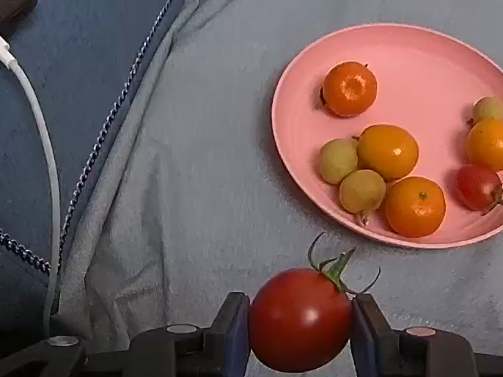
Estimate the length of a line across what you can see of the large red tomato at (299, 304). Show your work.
Physical size ≈ 2.7 cm
Edges: (299, 373), (300, 268)
Size in the image = √((300 - 299)² + (373 - 268)²) = 105 px
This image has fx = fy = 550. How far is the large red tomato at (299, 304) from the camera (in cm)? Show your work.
Depth = focal length · physical size / size in the image = 550 · 2.7 / 105 = 14.1 cm
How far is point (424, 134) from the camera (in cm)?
40.1
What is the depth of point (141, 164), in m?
0.360
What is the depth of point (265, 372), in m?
0.303
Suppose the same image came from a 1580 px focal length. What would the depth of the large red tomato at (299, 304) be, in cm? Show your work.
Depth = focal length · physical size / size in the image = 1580 · 2.7 / 105 = 40.6 cm
